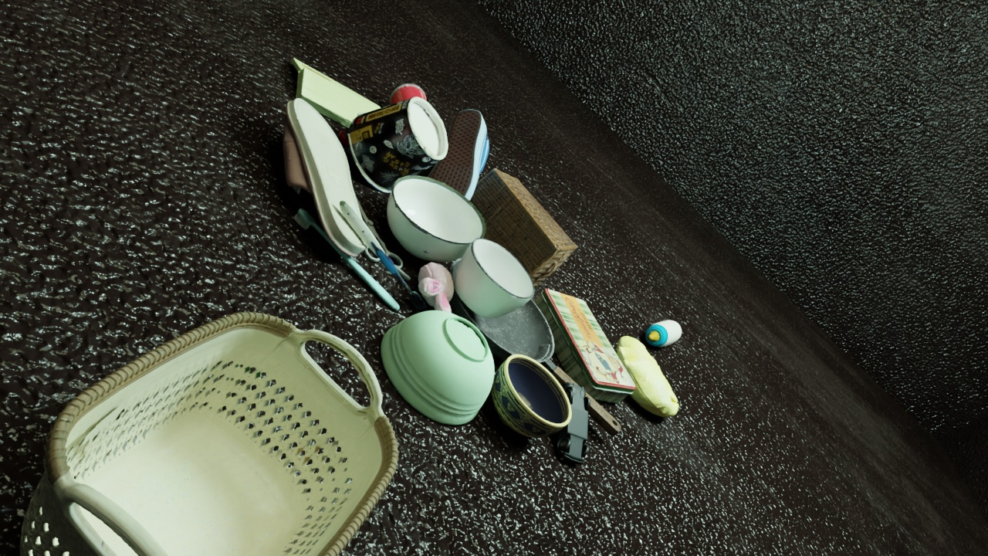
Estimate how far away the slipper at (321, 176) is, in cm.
95.7
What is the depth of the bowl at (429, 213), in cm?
106.3
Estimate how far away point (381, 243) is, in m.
1.010
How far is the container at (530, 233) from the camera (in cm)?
124.6
